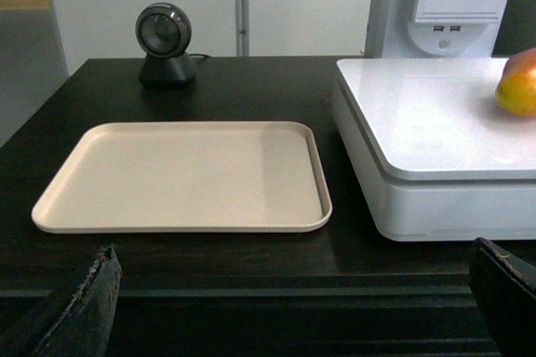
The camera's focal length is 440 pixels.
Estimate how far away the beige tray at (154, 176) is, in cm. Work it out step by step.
Actual size ≈ 30.2 cm
Endpoints: (54, 177), (323, 176)
Size in pixels = √((323 - 54)² + (177 - 176)²) = 269 px
Depth = focal length × actual size / size in pixels = 440 × 30.2 / 269 = 49.4 cm
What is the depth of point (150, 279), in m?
0.38
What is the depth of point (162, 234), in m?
0.43
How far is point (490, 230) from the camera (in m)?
0.38
